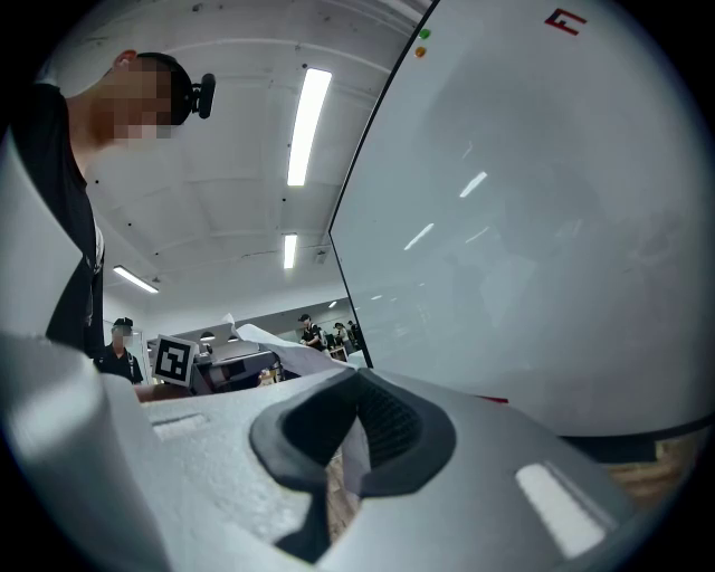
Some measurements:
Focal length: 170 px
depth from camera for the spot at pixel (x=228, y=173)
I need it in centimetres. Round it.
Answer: Roughly 202 centimetres.
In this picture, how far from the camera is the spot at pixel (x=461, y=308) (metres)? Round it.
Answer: Roughly 0.31 metres.
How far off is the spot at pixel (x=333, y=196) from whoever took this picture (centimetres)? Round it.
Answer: Roughly 314 centimetres.
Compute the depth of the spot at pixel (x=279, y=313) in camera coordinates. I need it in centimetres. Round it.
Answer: Roughly 437 centimetres.
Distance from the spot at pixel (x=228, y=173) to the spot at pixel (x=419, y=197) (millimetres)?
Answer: Roughly 3210 millimetres.
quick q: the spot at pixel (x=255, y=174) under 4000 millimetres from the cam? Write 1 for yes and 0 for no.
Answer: 1
